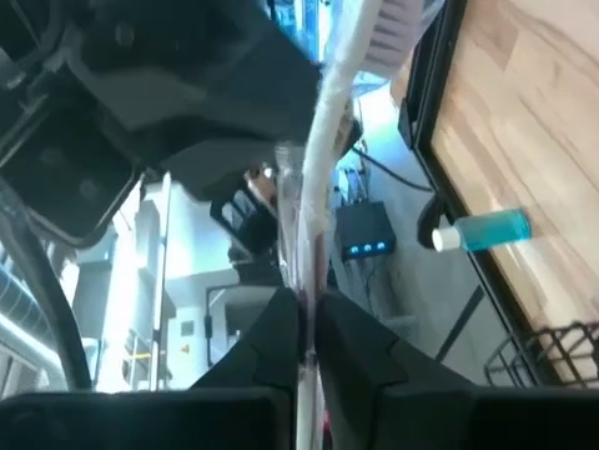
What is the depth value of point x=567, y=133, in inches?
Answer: 14.1
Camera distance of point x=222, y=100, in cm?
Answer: 11.2
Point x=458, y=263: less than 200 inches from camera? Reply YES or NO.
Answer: YES
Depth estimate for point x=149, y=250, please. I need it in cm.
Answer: 425.7
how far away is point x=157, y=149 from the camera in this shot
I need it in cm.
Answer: 14.1
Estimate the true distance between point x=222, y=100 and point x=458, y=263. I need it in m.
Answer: 2.719
